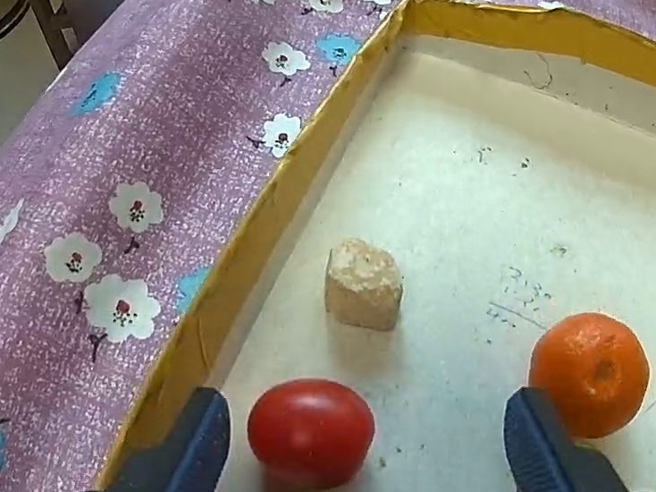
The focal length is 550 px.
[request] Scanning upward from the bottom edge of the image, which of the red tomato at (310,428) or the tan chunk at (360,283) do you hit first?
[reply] The red tomato.
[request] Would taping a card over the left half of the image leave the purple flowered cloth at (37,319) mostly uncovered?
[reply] No.
